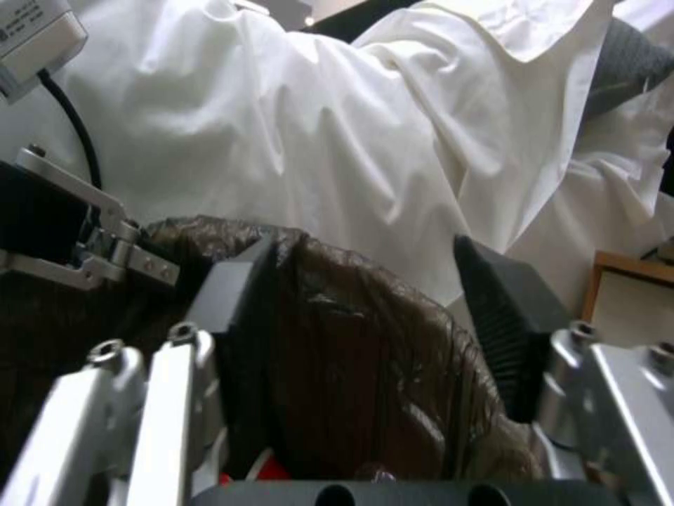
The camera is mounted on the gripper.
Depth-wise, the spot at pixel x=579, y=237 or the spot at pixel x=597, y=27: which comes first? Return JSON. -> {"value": "spot at pixel x=597, y=27"}
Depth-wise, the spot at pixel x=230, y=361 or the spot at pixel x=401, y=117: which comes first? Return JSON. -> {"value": "spot at pixel x=230, y=361"}
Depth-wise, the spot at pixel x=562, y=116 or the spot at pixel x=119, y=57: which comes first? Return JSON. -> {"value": "spot at pixel x=119, y=57"}
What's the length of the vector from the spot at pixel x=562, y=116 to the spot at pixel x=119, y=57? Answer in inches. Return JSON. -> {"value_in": 15.4}
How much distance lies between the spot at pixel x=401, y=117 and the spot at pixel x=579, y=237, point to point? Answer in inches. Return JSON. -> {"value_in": 13.8}
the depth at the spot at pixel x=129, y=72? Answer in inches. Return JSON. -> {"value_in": 9.4}
